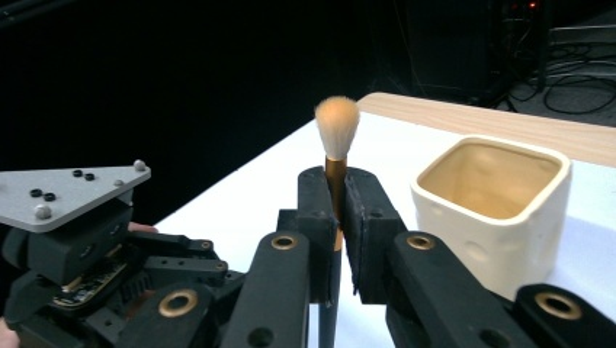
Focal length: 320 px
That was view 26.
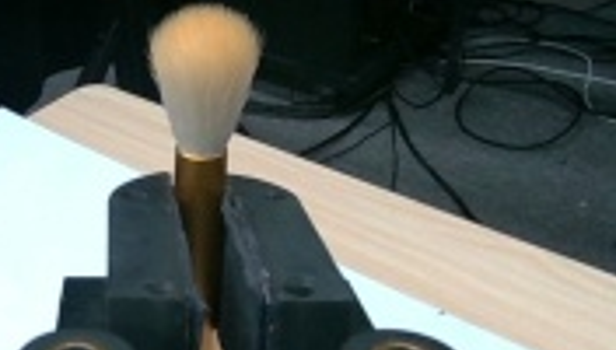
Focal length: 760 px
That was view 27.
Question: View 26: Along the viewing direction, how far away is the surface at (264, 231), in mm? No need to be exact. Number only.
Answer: 416

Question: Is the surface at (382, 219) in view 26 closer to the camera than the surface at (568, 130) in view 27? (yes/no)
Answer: Yes.

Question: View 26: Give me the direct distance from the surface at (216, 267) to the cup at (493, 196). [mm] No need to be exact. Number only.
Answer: 232

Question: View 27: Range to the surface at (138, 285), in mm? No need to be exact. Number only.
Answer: 77

